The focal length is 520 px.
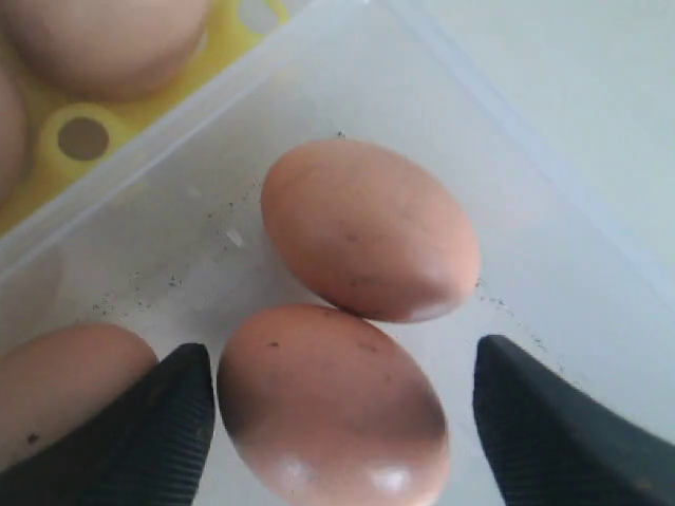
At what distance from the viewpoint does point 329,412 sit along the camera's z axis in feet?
0.328

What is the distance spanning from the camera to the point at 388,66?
0.564 feet

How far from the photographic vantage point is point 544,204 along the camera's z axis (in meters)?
0.178

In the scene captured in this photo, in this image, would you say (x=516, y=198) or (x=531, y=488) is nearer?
(x=531, y=488)

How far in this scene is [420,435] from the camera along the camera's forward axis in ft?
0.338

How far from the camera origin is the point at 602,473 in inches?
2.65

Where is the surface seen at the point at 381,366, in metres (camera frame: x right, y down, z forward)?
(0.009, 0.023, 0.107)

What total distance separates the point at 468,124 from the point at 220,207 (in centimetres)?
8.8

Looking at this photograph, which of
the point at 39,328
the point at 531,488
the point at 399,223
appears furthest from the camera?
the point at 39,328

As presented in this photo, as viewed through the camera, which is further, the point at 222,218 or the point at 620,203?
the point at 620,203

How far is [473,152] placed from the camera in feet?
0.573

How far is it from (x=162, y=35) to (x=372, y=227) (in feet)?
0.197

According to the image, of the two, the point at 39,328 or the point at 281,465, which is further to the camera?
the point at 39,328

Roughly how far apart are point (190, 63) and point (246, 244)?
55 mm

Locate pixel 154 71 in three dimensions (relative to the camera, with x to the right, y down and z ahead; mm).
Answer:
(-39, -39, 110)

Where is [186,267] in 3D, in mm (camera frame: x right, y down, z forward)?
(-44, 4, 152)

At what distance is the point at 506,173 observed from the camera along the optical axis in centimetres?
17.7

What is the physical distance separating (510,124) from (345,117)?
0.059m

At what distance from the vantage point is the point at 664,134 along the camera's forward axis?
0.630 feet

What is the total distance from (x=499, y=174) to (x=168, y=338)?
117 millimetres

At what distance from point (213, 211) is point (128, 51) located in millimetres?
61

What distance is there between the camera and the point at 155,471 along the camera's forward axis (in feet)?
0.270

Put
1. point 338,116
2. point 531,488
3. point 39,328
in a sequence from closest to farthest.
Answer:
point 531,488
point 39,328
point 338,116
